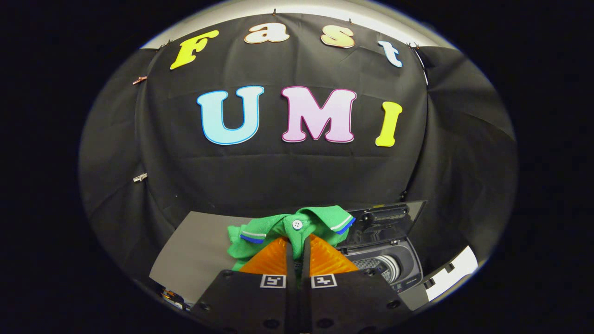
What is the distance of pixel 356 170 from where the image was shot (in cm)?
80.6

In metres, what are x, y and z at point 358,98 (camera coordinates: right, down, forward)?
(0.289, -0.422, 0.623)

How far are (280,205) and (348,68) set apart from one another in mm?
926

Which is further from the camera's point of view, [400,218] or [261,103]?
[261,103]

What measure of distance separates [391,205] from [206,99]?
34.56 inches

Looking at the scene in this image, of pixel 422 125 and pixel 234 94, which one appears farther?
pixel 422 125

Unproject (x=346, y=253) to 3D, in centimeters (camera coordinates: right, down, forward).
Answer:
(15.9, 31.5, 43.6)

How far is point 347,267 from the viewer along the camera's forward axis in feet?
0.25

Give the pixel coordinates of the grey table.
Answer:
(199, 246)

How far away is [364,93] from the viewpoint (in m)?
0.61

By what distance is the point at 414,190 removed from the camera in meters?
0.87

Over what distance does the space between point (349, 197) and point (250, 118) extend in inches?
29.47

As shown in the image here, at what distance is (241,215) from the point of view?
2.775 ft

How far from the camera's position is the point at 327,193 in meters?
0.85

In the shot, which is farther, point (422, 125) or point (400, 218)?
point (422, 125)

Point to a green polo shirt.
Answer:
[320, 222]

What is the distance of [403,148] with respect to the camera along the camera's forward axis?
77.0 cm

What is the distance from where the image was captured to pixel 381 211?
1.265 feet

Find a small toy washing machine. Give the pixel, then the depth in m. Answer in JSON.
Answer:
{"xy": [387, 269], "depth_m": 0.434}

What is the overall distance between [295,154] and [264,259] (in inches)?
26.29
